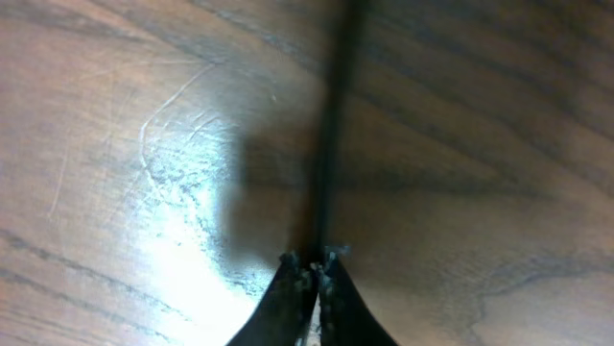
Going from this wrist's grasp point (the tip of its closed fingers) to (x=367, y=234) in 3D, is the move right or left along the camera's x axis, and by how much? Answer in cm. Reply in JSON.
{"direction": "right", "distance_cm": 1.9}

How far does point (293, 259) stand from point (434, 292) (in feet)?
0.156

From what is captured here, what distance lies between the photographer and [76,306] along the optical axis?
0.335 feet

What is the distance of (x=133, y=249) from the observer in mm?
96

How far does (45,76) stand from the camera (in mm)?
81

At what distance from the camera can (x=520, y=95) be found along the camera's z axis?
0.080 metres

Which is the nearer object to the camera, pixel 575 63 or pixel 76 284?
pixel 575 63

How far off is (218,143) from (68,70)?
43 millimetres

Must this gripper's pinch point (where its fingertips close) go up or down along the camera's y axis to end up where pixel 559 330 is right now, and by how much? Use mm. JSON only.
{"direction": "down", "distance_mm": 17}

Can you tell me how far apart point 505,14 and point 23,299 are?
165 millimetres

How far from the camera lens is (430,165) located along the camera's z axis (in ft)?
0.283

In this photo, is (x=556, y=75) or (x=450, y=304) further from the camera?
(x=450, y=304)

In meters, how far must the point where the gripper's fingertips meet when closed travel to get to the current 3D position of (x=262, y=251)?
0.016

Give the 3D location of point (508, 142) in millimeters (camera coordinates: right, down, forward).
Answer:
(56, -8, 84)

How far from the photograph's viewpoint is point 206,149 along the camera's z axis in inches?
3.38

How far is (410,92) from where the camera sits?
0.081 meters

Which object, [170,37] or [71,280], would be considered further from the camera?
[71,280]

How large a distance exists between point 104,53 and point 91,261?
0.063 m

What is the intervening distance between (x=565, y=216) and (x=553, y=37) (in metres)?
0.051

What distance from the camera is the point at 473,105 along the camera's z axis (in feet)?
0.267

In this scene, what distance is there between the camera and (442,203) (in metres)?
0.089

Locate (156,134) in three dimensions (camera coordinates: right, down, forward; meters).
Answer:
(-0.040, -0.010, 0.085)

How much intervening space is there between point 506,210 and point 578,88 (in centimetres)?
3.6

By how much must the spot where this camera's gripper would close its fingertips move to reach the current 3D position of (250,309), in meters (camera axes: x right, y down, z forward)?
(-0.017, 0.010, 0.006)

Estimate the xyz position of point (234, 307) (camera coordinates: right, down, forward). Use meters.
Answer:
(-0.023, 0.044, 0.101)
